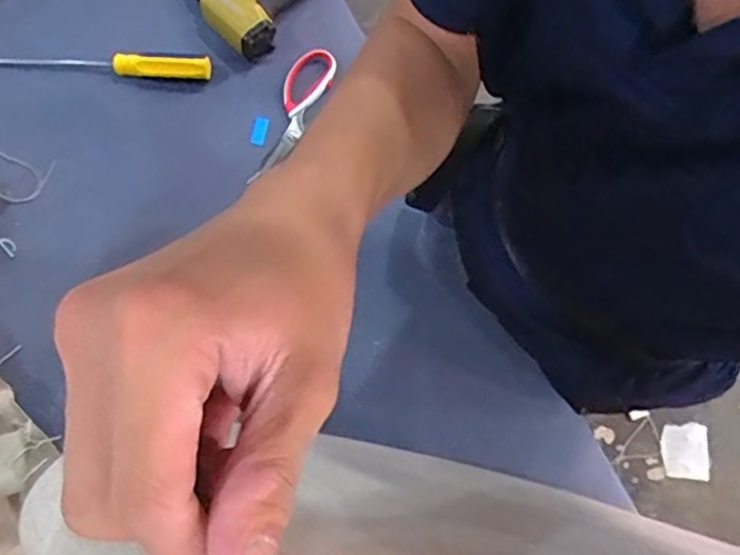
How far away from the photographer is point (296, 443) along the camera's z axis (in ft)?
0.55

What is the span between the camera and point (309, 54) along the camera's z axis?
30.29 inches

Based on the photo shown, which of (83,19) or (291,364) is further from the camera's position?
(83,19)

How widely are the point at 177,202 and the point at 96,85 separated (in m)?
0.19

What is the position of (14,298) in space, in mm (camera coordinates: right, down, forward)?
(-390, 23, 676)

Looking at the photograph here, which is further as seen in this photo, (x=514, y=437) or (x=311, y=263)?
(x=514, y=437)

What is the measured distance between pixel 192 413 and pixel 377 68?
246mm

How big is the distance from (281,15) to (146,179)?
25.9cm

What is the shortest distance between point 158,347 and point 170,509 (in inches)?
1.48

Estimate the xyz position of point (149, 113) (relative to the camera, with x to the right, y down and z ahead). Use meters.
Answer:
(-0.261, -0.194, 0.738)

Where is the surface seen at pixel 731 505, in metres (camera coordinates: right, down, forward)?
(0.773, 0.490, 1.424)

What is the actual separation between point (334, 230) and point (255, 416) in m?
0.07

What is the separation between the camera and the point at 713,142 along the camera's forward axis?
0.916 ft

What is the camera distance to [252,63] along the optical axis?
0.77 metres

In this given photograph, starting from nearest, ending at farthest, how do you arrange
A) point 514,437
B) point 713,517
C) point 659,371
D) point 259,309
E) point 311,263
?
point 259,309, point 311,263, point 659,371, point 514,437, point 713,517

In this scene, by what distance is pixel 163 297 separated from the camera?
148mm

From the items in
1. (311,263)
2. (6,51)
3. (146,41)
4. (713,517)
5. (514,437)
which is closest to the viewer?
(311,263)

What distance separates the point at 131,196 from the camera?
71.6cm

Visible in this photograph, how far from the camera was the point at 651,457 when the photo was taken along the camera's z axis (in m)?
1.44

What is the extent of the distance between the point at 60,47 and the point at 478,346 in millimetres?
623

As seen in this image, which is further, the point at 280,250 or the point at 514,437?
the point at 514,437

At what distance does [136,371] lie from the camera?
14.3 cm

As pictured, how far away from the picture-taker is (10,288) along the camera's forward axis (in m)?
0.68
